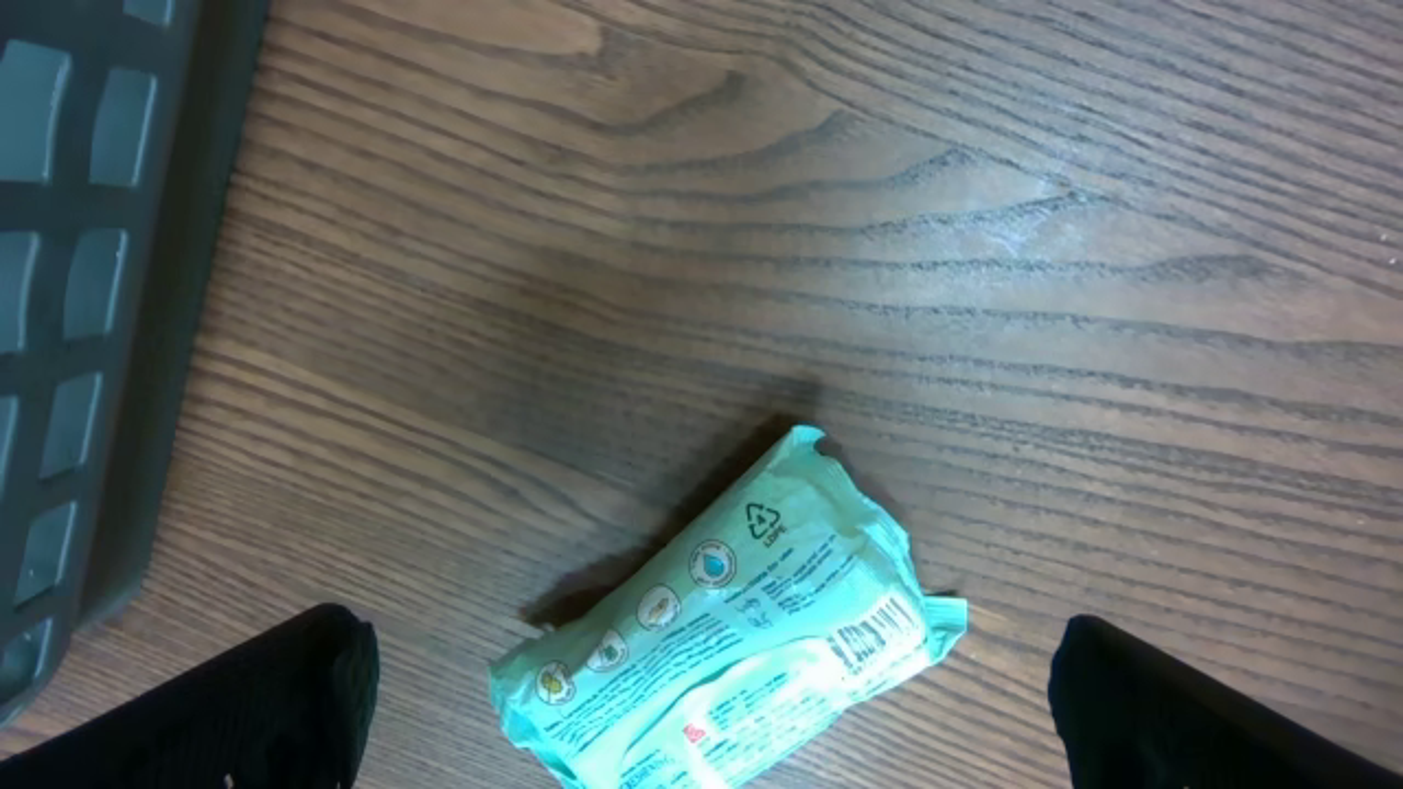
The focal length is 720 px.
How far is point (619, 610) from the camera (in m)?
0.194
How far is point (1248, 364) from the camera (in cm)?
19.2
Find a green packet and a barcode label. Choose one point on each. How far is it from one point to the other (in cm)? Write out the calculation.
Green packet: pixel (772, 621), depth ≈ 19.4 cm
Barcode label: pixel (869, 643), depth ≈ 19.7 cm
Difference in the image plane ≈ 2.8 cm
Depth difference = 19.7 − 19.4 = 0.3 cm
Distance = √(difference in the image plane² + depth difference²) = √(2.8² + 0.3²) = 2.8 cm
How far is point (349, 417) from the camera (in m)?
0.221
